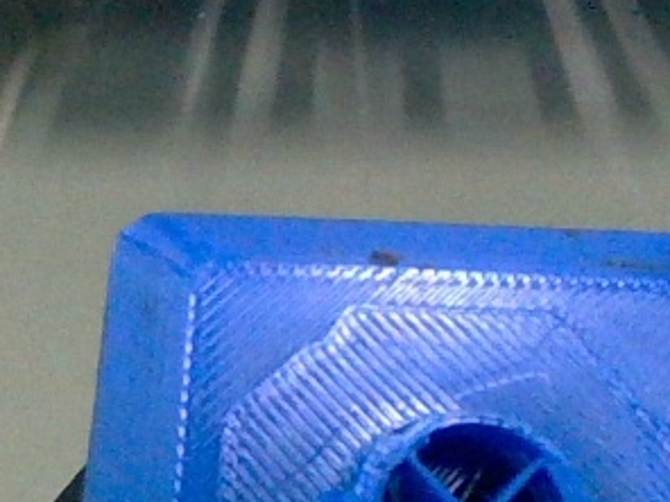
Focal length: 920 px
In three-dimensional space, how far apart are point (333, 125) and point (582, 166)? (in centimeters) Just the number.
29.8
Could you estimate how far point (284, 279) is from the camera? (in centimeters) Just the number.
6.6
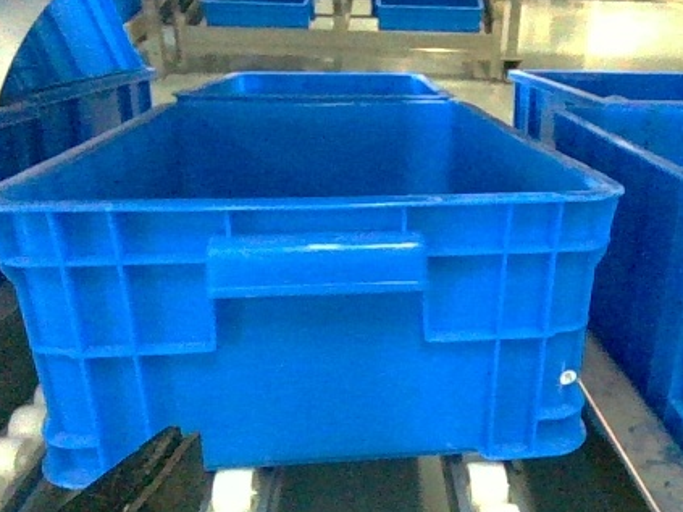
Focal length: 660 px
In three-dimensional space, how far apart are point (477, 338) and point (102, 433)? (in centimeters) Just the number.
20.3
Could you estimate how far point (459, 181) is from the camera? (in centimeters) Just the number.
67.0
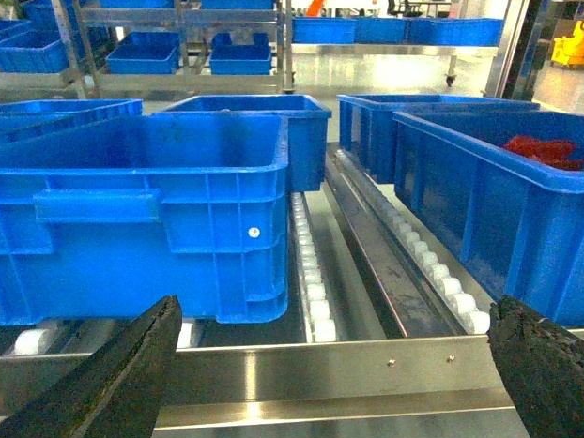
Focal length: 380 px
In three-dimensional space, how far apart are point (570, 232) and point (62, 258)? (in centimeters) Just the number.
47.0
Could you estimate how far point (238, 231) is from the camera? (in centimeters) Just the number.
34.5
